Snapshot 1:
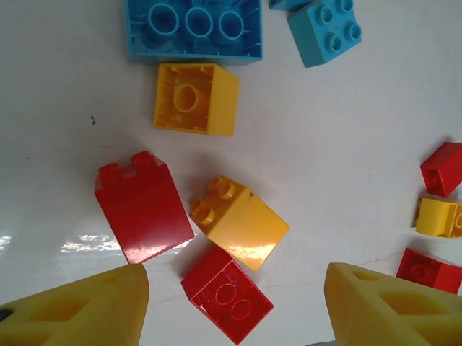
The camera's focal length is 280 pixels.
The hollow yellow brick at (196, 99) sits 13.1 cm from the camera.
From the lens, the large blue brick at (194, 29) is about 13.5 cm away.
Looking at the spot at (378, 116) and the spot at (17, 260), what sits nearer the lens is the spot at (17, 260).
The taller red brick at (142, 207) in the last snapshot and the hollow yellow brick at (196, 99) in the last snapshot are 5.4 cm apart.
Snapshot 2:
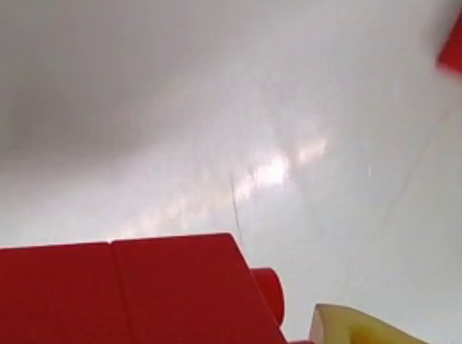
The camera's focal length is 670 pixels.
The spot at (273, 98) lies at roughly 15.7 cm from the camera.
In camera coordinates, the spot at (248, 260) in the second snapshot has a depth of 17.0 cm.
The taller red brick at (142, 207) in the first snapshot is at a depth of 12.2 cm.
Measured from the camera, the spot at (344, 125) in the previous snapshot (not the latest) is 20.2 cm away.
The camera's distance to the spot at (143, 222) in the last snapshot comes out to 15.8 cm.
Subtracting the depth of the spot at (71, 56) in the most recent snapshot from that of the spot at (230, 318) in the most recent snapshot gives -5.5 cm.
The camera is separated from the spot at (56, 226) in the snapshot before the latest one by 13.8 cm.
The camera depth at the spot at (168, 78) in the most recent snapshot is 14.8 cm.
